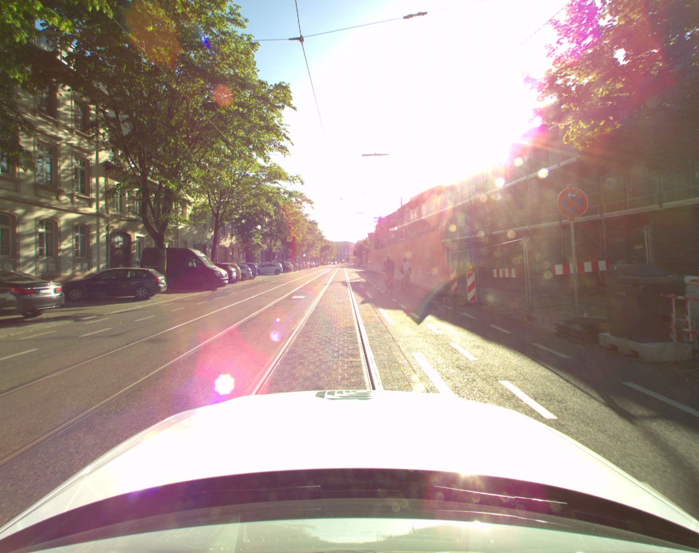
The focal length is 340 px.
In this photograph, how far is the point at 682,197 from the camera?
42.5 feet

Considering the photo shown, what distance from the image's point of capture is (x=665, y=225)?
9341 millimetres

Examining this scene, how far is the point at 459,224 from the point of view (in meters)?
31.6

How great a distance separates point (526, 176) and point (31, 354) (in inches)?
946

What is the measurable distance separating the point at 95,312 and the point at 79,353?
6588 mm

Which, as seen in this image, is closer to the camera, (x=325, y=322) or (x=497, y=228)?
(x=325, y=322)

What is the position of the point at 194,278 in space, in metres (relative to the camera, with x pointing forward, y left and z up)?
(21.03, 9.64, -0.08)

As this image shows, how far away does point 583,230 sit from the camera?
57.5 ft

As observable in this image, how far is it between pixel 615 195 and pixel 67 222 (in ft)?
88.6

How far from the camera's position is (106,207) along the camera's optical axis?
67.5 feet

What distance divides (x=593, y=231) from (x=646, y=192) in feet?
10.2

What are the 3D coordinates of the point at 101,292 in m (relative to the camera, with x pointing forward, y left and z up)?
(14.81, 10.88, -0.70)

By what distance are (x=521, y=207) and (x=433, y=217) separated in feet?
47.8

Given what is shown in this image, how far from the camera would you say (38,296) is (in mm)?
9304

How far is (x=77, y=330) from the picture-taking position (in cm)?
811

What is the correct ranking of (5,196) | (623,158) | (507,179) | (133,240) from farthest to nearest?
1. (133,240)
2. (507,179)
3. (5,196)
4. (623,158)

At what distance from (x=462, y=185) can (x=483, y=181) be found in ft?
12.3

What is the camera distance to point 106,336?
7.21 metres

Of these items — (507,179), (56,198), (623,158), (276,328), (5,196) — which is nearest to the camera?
(276,328)

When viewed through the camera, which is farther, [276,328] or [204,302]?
[204,302]

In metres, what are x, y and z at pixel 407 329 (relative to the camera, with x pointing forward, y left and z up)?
(7.71, -1.26, -1.15)

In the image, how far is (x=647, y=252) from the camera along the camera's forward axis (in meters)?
9.31
